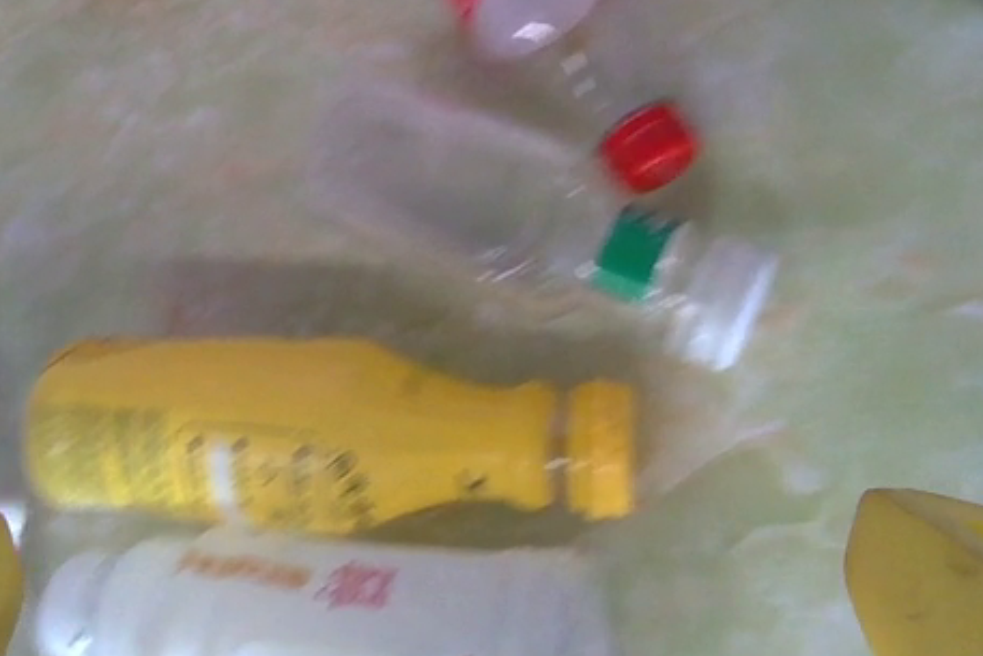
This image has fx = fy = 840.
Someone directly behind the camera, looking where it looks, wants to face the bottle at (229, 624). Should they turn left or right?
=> Left.
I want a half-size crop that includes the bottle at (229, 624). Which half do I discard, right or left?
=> Right.
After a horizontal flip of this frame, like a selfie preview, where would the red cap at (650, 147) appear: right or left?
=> Left.
